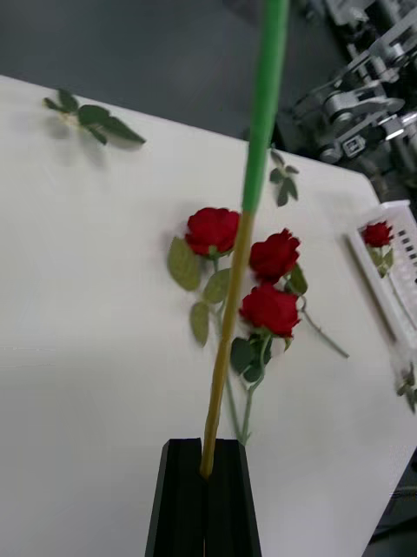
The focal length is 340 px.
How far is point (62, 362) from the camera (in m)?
0.32
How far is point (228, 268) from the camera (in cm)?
52.3
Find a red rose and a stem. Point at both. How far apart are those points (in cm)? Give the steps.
Red rose: at (221, 229), depth ≈ 44.0 cm
Stem: at (255, 385), depth ≈ 46.4 cm
Offset across the image ≈ 21.5 cm
Depth offset = 46.4 - 44.0 = 2.4 cm
Total distance = √(offset across the image² + depth offset²) = √(21.5² + 2.4²) = 21.6 cm
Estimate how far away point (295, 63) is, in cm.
373.4
